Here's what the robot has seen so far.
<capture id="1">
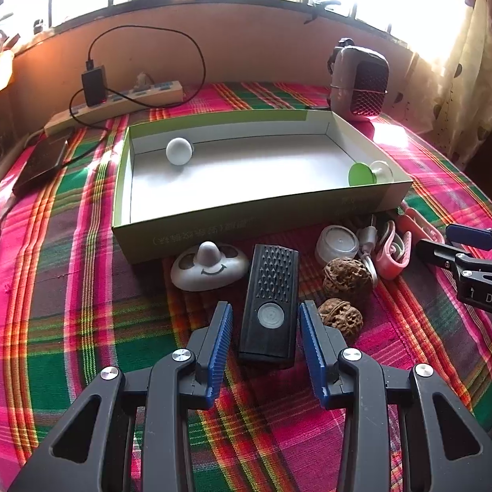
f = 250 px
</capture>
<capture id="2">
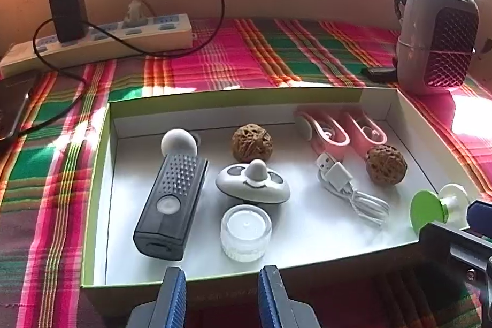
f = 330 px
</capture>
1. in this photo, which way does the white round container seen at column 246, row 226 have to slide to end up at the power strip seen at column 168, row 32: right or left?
Left
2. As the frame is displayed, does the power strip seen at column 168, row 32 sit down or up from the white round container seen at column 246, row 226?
Up
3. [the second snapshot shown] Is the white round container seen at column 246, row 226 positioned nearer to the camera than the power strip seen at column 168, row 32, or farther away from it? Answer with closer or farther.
Closer
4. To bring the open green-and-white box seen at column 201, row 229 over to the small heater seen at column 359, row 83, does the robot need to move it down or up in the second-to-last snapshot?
Up
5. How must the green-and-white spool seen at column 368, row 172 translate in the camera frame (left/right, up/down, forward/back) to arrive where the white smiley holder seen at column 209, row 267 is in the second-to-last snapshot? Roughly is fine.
12 cm to the left, 7 cm down, 7 cm back
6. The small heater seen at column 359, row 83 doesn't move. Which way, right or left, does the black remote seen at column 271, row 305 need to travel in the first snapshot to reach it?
Right
